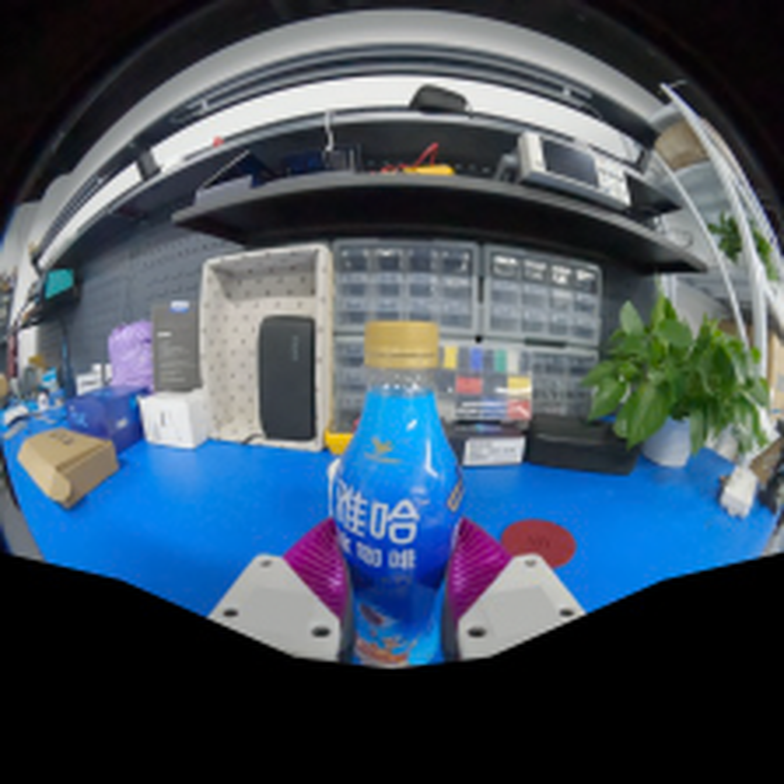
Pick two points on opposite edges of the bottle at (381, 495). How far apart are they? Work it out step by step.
True size ≈ 4.6 cm
Endpoints: (334, 495), (460, 495)
Apparent size = 460 - 334 = 126 px
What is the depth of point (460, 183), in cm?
37.6
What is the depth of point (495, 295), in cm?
54.3
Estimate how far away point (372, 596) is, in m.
0.109
